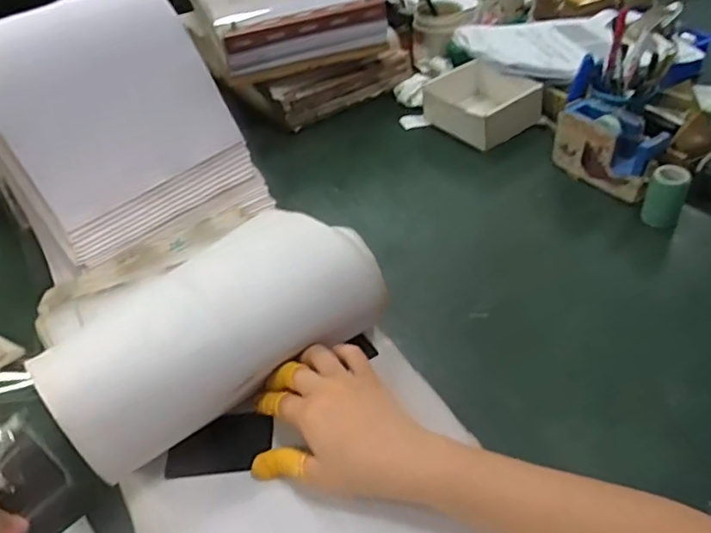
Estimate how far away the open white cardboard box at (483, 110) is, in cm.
88.1
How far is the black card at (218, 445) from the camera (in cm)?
47.7
